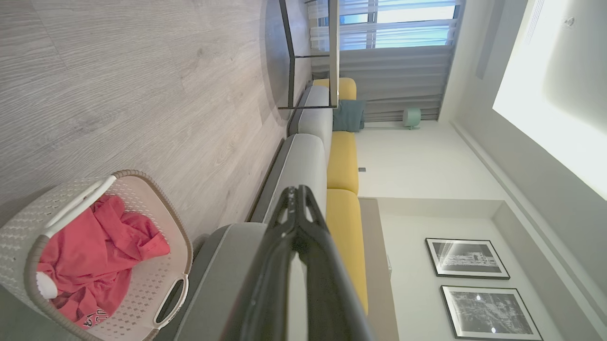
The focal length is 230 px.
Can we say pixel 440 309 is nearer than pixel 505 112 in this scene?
Yes

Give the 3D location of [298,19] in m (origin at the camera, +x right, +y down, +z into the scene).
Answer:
(-0.039, -1.706, 2.724)

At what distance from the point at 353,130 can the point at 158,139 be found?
307.3 centimetres

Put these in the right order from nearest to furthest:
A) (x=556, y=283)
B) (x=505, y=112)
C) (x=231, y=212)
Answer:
1. (x=231, y=212)
2. (x=556, y=283)
3. (x=505, y=112)

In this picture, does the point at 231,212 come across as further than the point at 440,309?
No

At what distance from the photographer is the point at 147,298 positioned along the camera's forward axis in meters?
0.46

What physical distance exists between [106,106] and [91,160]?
11.9cm

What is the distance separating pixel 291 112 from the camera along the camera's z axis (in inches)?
91.54

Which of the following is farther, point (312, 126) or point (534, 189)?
point (534, 189)

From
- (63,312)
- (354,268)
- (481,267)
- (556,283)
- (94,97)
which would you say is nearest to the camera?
(63,312)

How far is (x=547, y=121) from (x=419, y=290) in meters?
1.96

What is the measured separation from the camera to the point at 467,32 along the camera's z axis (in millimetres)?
3396

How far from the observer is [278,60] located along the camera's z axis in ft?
5.99

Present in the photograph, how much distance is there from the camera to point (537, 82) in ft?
7.15

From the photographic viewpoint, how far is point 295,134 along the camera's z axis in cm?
206.0

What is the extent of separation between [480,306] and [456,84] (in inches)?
129.96

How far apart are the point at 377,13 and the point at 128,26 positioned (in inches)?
159.54

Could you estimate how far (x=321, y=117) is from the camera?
2.15 metres

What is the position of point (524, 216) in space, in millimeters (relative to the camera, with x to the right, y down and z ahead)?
(2261, 546, 2264)

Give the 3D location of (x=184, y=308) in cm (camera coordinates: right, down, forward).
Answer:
(-29.4, 36.4, 56.7)

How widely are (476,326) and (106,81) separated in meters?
2.66

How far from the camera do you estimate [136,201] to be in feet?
1.47

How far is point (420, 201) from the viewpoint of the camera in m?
2.65
